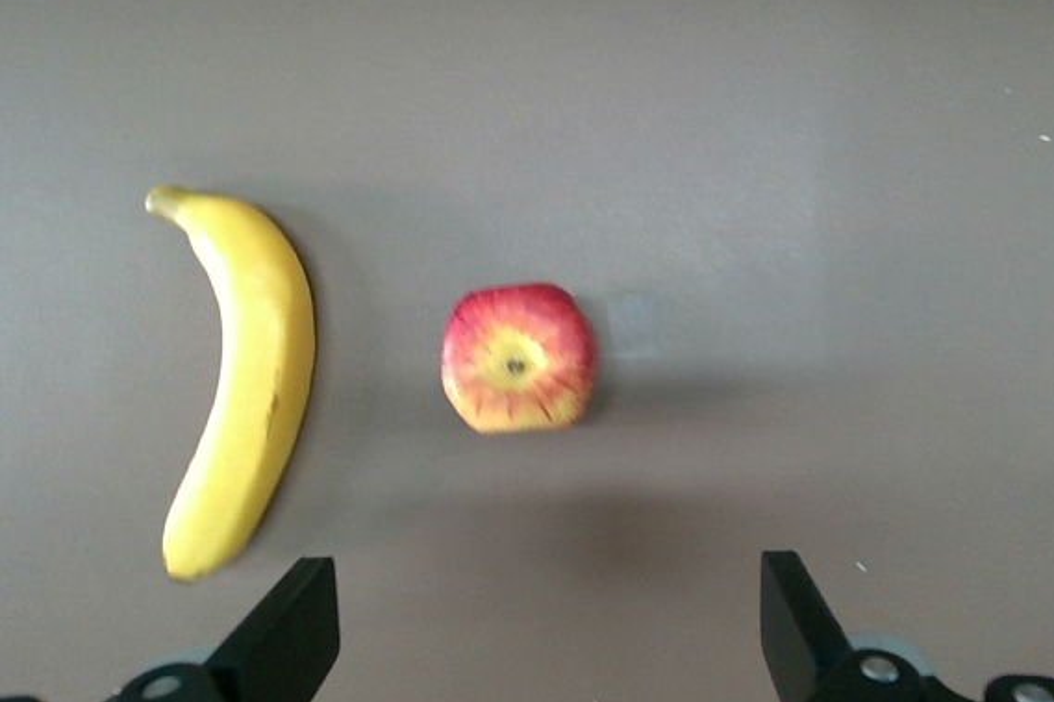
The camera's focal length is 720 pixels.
Input: How far into the scene is the apple @ (521,341), counting from the camera? Tell me briefly.
Output: 12.1 inches from the camera.
Input: narrower than 3.4 inches, the apple @ (521,341)? Return a boolean.
Output: True
